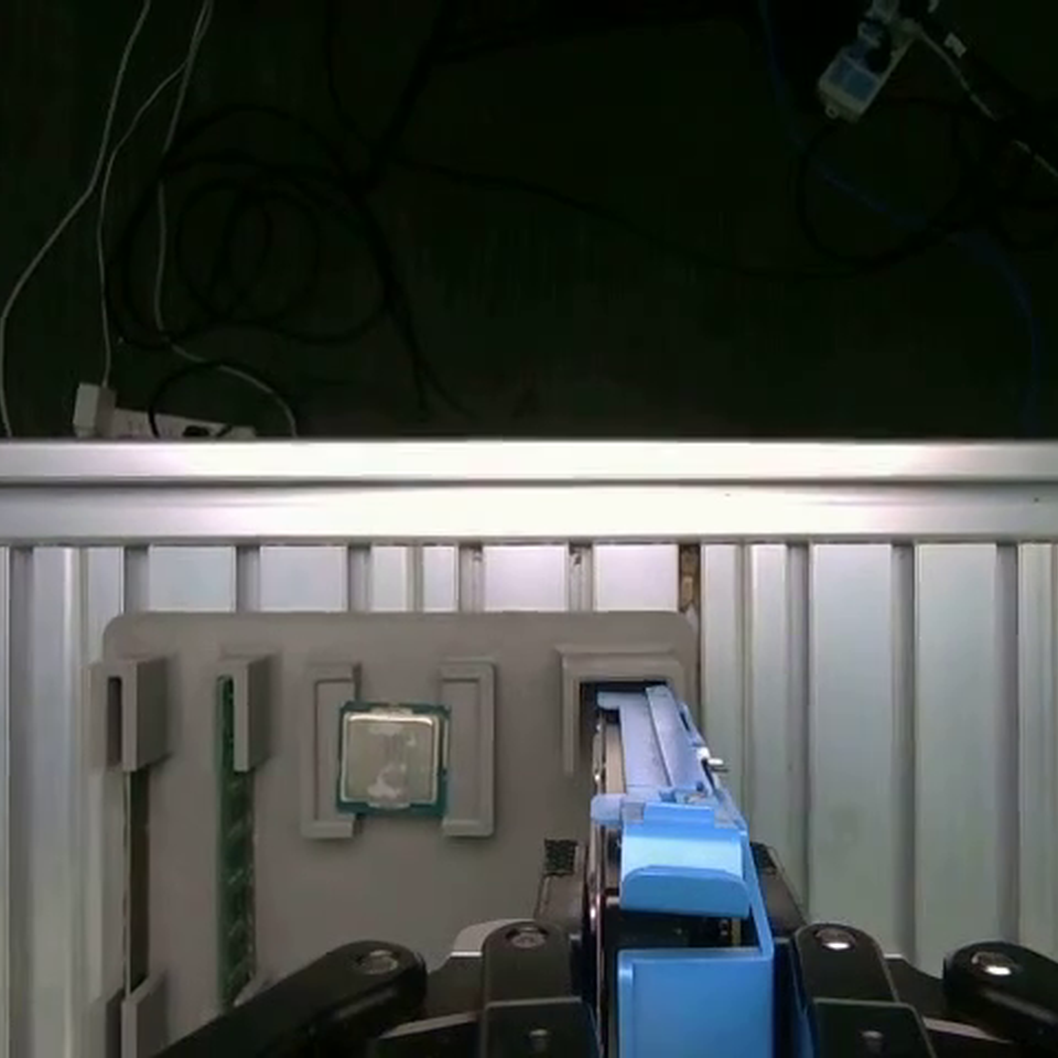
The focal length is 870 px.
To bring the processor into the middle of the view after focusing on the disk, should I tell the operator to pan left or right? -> left
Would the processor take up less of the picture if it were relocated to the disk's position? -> no
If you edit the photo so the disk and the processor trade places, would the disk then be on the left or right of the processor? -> left
